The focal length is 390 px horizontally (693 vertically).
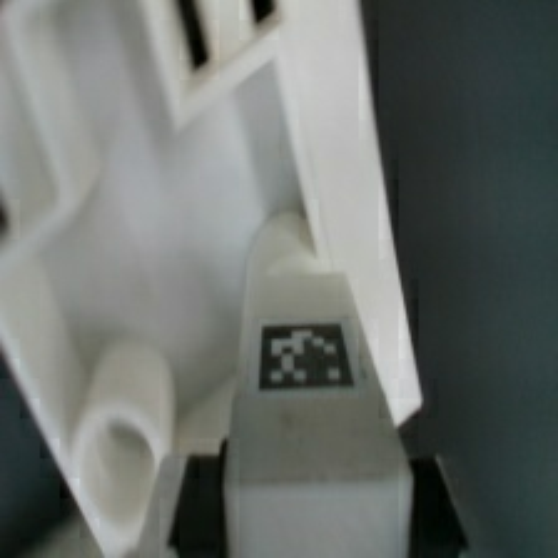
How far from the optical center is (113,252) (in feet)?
0.48

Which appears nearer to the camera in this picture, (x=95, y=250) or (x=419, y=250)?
(x=95, y=250)

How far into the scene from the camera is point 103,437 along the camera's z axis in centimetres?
15.3

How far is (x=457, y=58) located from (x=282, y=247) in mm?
80

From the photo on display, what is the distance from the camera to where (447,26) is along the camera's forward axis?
0.15 m

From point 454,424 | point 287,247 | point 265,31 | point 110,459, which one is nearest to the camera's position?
point 265,31

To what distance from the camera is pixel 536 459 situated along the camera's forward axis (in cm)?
20.3

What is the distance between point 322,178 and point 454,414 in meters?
0.11

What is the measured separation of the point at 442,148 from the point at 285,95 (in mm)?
76

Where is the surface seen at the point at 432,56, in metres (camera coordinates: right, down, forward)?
(0.057, -0.047, 0.150)

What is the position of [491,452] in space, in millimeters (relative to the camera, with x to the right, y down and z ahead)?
(105, 50, 198)

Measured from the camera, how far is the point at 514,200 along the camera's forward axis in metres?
0.17

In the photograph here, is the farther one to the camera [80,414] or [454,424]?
[454,424]

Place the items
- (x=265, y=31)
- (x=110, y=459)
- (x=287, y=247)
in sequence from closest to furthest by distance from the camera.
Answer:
(x=265, y=31) → (x=287, y=247) → (x=110, y=459)

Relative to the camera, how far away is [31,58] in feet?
0.38

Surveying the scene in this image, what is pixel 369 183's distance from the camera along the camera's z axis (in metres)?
0.13

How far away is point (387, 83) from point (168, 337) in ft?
0.34

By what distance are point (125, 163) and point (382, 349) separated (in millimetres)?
99

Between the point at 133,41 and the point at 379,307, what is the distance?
0.322ft

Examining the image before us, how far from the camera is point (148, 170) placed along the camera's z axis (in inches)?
5.61

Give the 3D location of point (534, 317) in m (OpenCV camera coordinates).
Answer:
(0.117, 0.011, 0.183)

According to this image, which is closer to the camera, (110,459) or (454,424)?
(110,459)

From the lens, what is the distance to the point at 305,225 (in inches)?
5.62
